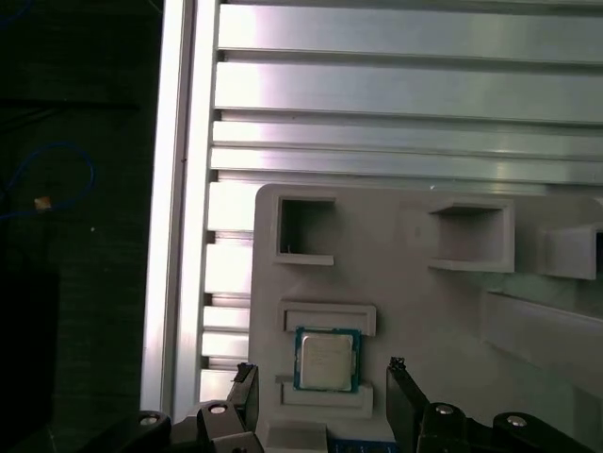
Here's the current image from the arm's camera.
Q1. How far off is point [401, 162] from the cpu @ [327, 359]?
A1. ~13.1 cm.

Q2. Point [401, 162] is how far from the camera?
A2. ~24.1 cm.

Q3. What's the range from the camera to the cpu @ [327, 359]?
A3. ~21.5 cm.

Q4. What is the depth value of point [139, 236]?
A4. ~109.7 cm.

Q5. Is point [470, 401] nearer the camera than point [149, 126], or is it the reverse?
A5. Point [470, 401].

